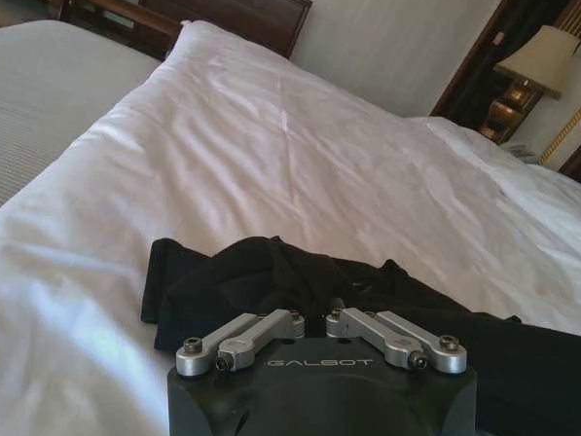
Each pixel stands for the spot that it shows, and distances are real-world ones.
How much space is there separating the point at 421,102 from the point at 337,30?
42.80 inches

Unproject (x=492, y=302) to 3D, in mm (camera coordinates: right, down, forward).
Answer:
(304, 127, 576)

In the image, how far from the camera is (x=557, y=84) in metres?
2.26

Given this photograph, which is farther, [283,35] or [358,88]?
[358,88]

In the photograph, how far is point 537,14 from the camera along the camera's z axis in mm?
3147

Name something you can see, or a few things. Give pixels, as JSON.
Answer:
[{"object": "T-shirt", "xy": [267, 280]}]

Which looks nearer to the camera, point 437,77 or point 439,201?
point 439,201

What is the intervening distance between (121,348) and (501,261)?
72.0cm

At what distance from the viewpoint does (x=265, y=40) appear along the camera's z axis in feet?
9.46

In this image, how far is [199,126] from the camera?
2.105ft

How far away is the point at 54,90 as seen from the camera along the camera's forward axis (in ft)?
2.97

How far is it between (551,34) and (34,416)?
2863mm

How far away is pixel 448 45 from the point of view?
3.48 meters

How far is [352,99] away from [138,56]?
0.81m

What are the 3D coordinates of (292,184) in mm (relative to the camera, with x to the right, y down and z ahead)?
(3, -51, 589)

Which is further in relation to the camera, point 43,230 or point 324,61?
point 324,61

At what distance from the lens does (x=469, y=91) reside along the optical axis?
138.39 inches

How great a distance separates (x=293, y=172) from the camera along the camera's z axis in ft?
2.04
